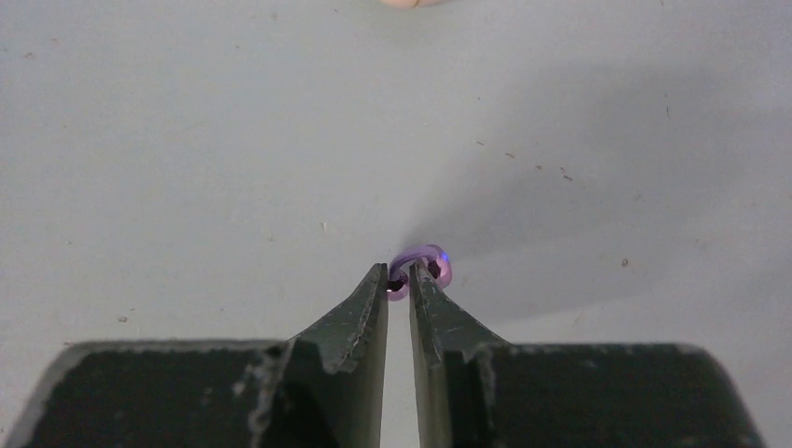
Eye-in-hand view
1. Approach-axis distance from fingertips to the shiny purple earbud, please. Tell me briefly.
15 millimeters in the pointing direction.
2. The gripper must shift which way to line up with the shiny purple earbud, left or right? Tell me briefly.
Confirmed: right.
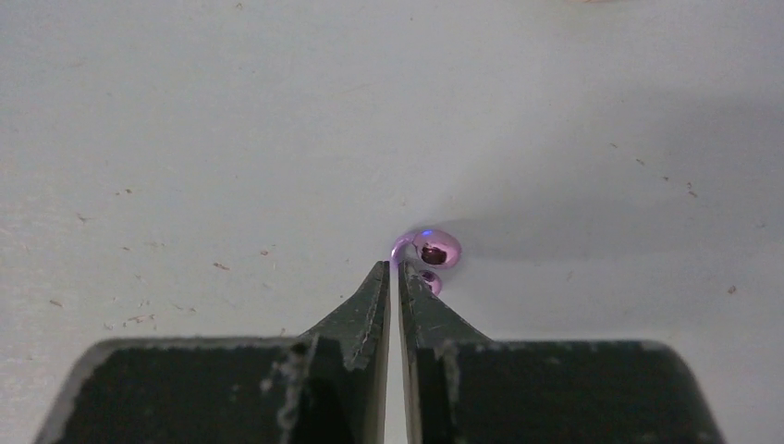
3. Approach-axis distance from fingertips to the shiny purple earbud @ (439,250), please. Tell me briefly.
14 millimeters in the pointing direction.
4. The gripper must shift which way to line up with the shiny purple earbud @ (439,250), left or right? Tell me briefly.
Confirmed: right.
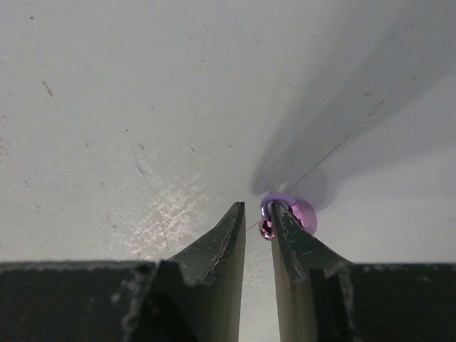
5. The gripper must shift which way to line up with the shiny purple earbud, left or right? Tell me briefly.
Confirmed: right.
